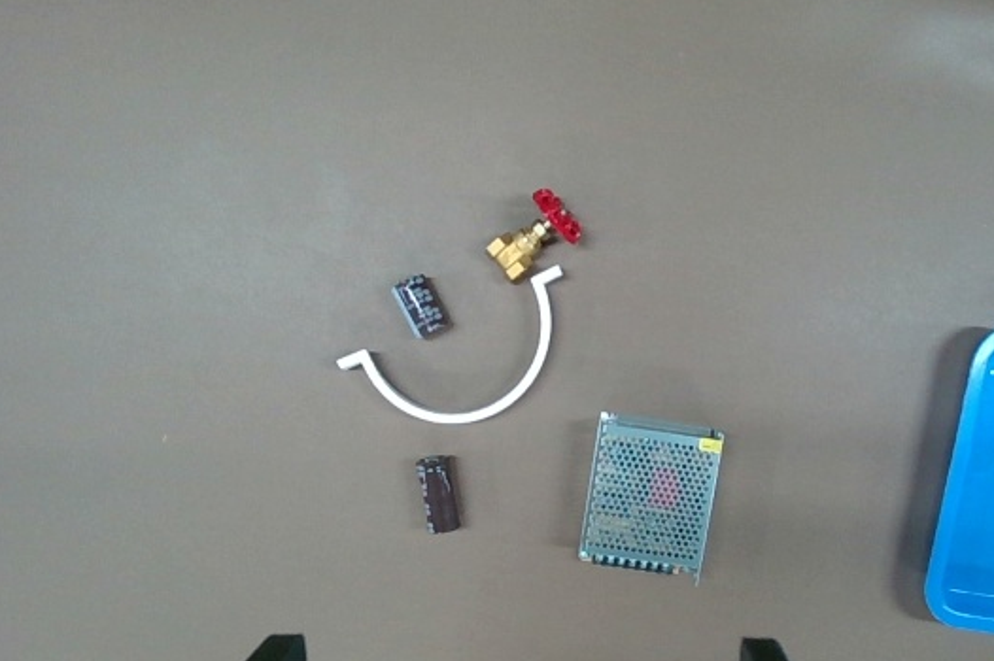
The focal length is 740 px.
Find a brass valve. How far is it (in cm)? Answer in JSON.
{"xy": [514, 250], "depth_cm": 59.3}
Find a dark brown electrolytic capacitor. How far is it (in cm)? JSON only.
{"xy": [435, 469], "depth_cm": 61.0}
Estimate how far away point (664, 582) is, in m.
0.647
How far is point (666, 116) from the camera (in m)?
0.611
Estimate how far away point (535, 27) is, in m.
0.601
